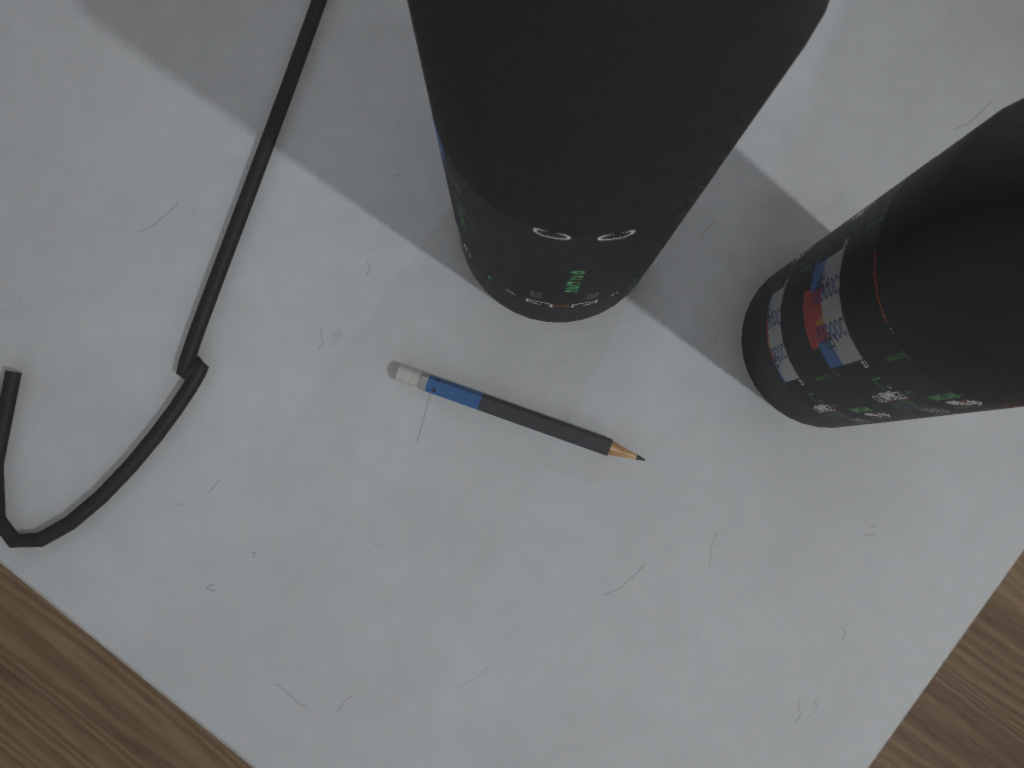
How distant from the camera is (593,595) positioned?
0.399 m

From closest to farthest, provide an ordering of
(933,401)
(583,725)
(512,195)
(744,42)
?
1. (744,42)
2. (512,195)
3. (933,401)
4. (583,725)

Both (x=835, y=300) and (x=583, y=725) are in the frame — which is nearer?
(x=835, y=300)

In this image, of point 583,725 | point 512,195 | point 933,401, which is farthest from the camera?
point 583,725

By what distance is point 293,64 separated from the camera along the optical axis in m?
0.412

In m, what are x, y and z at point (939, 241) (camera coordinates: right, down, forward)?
(0.102, -0.034, 0.221)

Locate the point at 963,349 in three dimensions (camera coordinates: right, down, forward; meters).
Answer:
(0.111, -0.009, 0.229)

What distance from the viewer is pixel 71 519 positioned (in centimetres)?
39.4

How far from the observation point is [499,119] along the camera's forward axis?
18.7 cm

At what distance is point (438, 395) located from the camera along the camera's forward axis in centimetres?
40.2

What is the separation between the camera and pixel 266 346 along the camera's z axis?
16.05 inches

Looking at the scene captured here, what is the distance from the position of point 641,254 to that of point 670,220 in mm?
35

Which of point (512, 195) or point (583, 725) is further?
point (583, 725)

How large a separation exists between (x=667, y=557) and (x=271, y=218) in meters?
0.229

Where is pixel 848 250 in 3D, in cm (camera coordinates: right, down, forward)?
(10.3, -4.1, 28.4)

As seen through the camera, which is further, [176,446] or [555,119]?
[176,446]

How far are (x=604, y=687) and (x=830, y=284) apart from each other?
0.654 feet

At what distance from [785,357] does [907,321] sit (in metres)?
0.105

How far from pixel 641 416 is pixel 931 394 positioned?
0.152 metres

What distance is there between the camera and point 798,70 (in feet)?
1.375

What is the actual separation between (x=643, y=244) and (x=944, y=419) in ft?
0.661

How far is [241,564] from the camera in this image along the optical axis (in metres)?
0.399

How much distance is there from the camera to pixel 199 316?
40.2 centimetres
